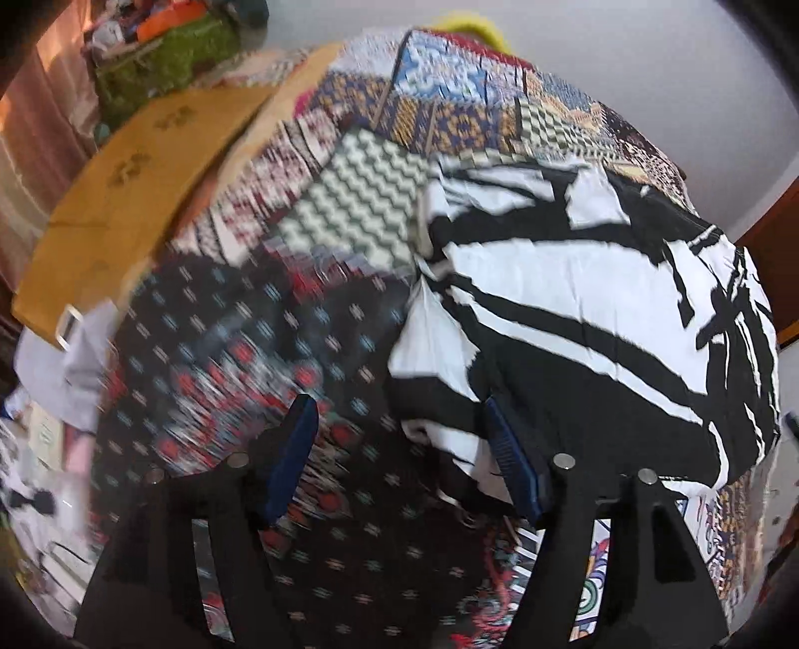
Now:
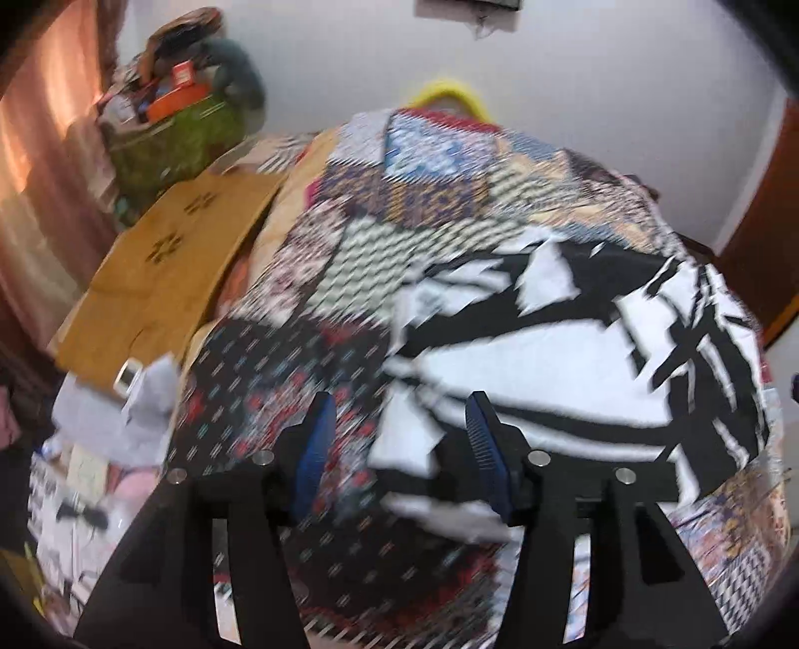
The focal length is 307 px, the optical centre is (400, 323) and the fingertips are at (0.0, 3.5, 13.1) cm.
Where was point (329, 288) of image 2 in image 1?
[309, 216]
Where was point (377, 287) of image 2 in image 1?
[373, 220]
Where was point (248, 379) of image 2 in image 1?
[178, 347]
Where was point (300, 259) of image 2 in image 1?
[275, 177]
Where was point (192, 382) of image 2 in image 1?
[113, 345]
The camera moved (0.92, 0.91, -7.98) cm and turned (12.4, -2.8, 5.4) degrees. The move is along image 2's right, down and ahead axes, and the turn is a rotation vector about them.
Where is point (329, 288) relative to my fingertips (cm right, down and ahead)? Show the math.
In image 1: (309, 216)
Lens distortion: small
With the camera's turn undone = (309, 216) rotated by (-12.4, 2.8, -5.4) degrees = (323, 295)
Parallax in y = 295 - 288 = 7 px, too small to triangulate
Depth ≈ 32.0 cm
Right of the camera = (x - centre x) × depth / focal length = (329 - 400) × 32.0 / 307 = -7.4 cm
Down from the camera = (y - centre y) × depth / focal length = (288 - 323) × 32.0 / 307 = -3.6 cm
From the fingertips = (right, down, depth) - fingertips = (-7.4, -3.6, 32.0) - (0.0, 3.5, 13.1) = (-7.4, -7.1, 18.9) cm
Is that point where the fingertips would close? no
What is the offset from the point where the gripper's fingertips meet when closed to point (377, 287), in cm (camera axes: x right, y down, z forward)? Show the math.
In image 1: (373, 220)
Lens distortion: small
With the camera's turn undone = (373, 220) rotated by (-12.4, 2.8, -5.4) degrees = (383, 292)
Parallax in x = 383 - 377 = 6 px, too small to triangulate
Depth ≈ 33.2 cm
Right of the camera = (x - centre x) × depth / focal length = (377 - 400) × 33.2 / 307 = -2.5 cm
Down from the camera = (y - centre y) × depth / focal length = (287 - 323) × 33.2 / 307 = -3.9 cm
From the fingertips = (right, down, depth) - fingertips = (-2.5, -3.9, 33.2) - (0.0, 3.5, 13.1) = (-2.5, -7.4, 20.1) cm
Is that point where the fingertips would close? no
